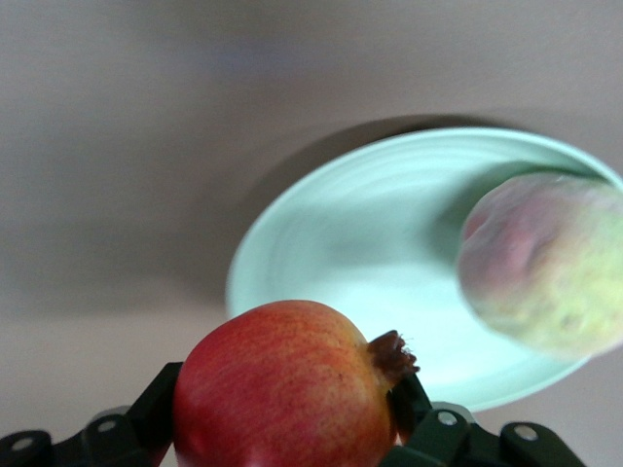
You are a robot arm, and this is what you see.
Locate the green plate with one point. (389, 263)
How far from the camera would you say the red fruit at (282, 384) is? around 0.11 m
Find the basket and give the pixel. No basket in view, so I can't say.
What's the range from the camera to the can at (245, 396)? No can in view, so I can't say.
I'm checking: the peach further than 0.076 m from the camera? yes
